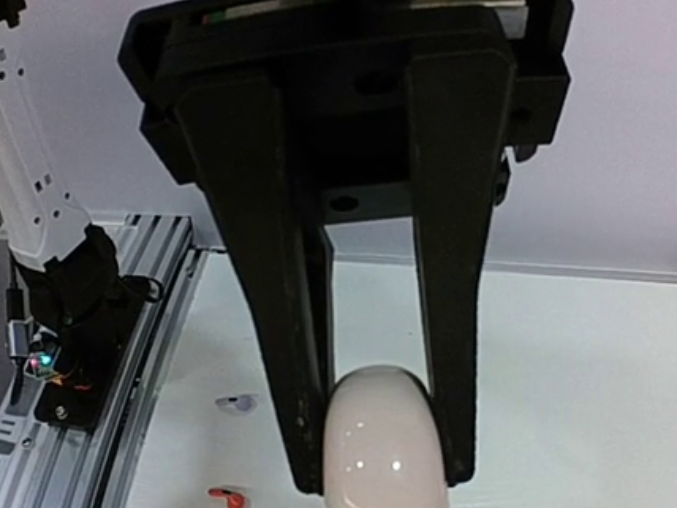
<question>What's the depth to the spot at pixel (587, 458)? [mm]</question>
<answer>~430 millimetres</answer>
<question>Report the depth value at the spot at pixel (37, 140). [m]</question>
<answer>~0.364 metres</answer>
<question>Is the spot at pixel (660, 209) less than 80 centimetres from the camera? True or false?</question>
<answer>True</answer>
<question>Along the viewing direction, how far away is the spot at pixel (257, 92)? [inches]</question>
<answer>~3.7 inches</answer>
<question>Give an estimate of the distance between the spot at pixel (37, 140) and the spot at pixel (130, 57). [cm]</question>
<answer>~31.6 centimetres</answer>
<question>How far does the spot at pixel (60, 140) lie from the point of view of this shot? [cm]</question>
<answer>~63.5 centimetres</answer>
